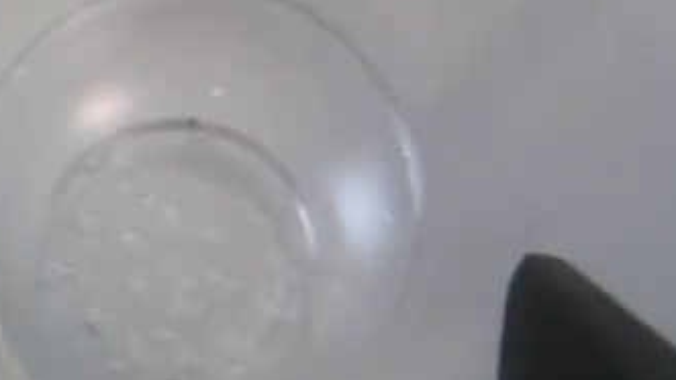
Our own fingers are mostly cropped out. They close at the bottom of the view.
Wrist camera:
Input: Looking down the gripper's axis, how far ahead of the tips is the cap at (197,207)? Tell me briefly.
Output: 8.9 centimetres along the approach axis.
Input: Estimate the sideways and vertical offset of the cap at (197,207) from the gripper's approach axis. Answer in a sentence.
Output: You'd move 0.7 centimetres left and 2.5 centimetres down.
